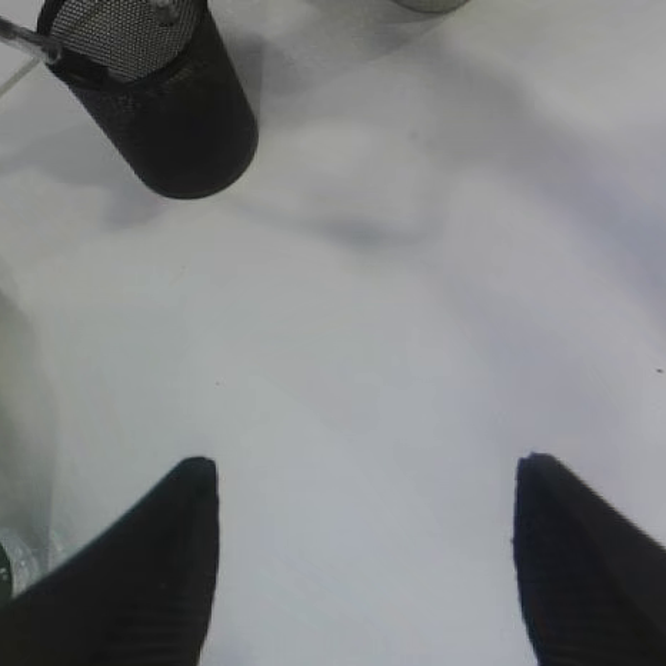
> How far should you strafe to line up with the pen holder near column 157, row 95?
left by 3.7 inches
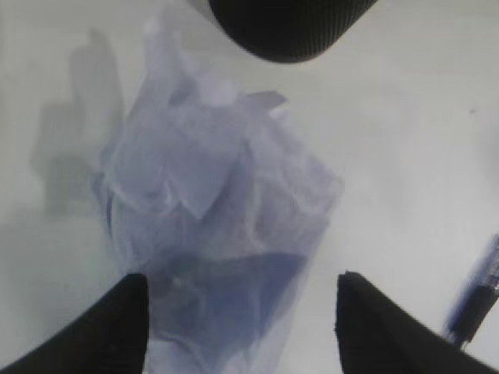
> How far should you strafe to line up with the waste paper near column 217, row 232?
left by 0.3 inches
